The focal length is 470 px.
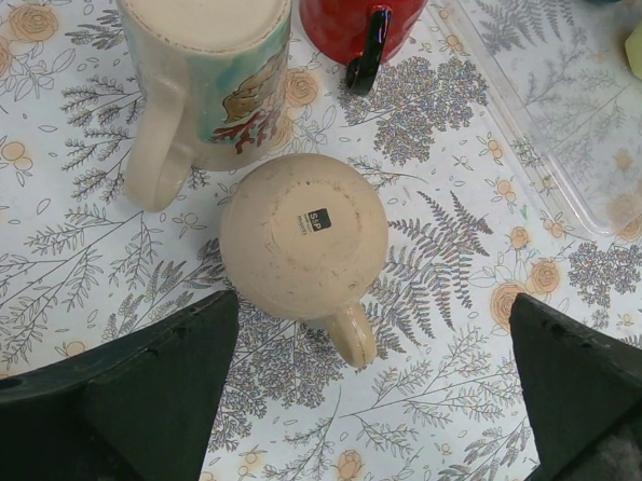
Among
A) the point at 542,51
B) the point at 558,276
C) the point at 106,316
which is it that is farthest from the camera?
the point at 542,51

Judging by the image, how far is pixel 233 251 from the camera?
0.259 m

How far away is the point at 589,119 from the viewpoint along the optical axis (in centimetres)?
39.7

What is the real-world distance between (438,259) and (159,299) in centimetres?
20.1

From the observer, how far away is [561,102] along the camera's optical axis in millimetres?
394

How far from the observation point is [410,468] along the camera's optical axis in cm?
32.7

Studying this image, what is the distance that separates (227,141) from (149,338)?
197mm

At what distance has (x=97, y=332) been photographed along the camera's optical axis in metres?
0.308

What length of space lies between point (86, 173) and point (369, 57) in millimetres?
200

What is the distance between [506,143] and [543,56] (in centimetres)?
9.7

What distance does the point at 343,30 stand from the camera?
325 mm

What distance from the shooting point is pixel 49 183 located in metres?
0.316

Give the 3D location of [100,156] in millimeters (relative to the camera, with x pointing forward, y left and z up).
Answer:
(324, 143, 55)

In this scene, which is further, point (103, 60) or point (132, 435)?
point (103, 60)

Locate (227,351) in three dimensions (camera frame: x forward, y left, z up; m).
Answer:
(0.145, 0.028, -0.034)

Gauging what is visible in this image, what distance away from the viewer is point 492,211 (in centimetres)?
36.7

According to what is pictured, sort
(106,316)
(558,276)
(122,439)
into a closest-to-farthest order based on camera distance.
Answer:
(122,439) < (106,316) < (558,276)

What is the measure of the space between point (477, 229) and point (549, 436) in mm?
270

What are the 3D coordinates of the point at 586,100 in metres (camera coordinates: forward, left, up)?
(0.399, -0.244, 0.129)

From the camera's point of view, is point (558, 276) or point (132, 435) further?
point (558, 276)

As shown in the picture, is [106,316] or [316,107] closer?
[106,316]

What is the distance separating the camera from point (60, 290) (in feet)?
1.011

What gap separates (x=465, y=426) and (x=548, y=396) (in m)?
0.256
